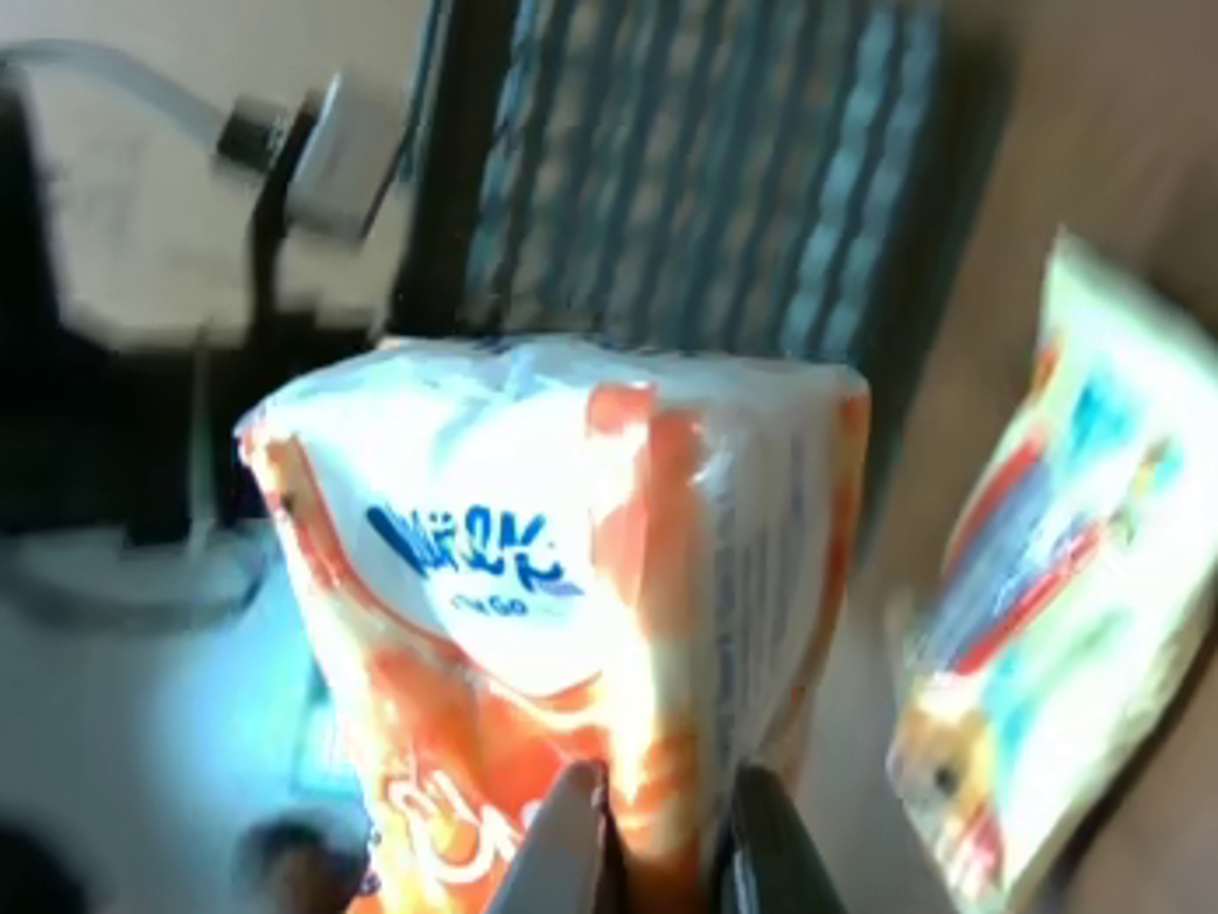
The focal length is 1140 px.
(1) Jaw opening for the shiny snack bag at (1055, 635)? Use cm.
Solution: Close to 8 centimeters.
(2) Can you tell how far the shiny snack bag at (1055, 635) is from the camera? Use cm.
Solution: The depth is 35 centimeters.
